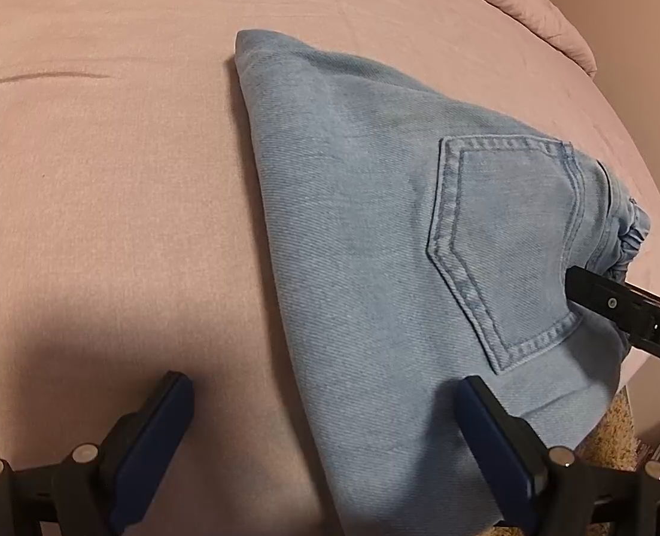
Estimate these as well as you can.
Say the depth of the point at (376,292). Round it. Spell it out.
Eleven centimetres
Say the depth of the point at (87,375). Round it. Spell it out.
Nine centimetres
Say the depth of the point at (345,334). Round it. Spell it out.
Ten centimetres
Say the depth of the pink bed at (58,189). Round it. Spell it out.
Ten centimetres
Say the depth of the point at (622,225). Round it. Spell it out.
Seventeen centimetres
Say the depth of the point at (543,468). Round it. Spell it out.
Six centimetres
